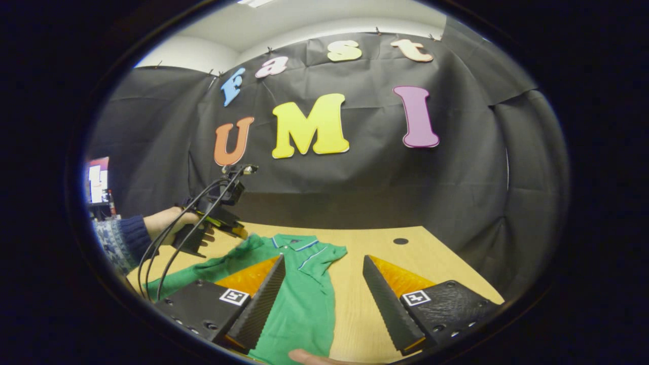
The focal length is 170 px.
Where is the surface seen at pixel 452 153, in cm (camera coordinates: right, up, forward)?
(49.4, 14.6, 47.8)

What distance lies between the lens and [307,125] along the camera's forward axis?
64.6 cm

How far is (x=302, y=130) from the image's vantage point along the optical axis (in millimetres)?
650

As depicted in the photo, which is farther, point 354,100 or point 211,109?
point 211,109

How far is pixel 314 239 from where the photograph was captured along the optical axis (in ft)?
1.748

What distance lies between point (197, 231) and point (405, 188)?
0.647 metres

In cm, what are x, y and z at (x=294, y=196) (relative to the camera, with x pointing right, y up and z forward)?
(-12.6, -4.5, 65.5)

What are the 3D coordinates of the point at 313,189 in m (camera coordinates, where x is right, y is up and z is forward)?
(-0.049, -0.014, 0.633)

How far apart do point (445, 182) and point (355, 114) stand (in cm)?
47.1

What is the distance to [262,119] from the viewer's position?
0.712 meters

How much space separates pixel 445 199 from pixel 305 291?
1.935 feet

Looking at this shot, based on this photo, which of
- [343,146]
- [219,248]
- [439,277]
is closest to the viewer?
[439,277]

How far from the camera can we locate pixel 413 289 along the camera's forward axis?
72 mm

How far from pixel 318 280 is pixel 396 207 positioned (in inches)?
16.45

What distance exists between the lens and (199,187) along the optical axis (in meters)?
0.805

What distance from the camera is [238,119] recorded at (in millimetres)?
754

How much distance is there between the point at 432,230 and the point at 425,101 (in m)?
0.609

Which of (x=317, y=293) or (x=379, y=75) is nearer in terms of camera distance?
(x=317, y=293)

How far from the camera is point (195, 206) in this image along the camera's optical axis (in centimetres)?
24.5

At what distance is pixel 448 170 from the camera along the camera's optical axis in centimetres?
48.8

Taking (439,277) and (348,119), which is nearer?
(439,277)

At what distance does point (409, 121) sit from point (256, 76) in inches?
37.89

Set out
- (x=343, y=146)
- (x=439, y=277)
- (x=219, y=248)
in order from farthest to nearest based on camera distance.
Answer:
(x=343, y=146), (x=219, y=248), (x=439, y=277)
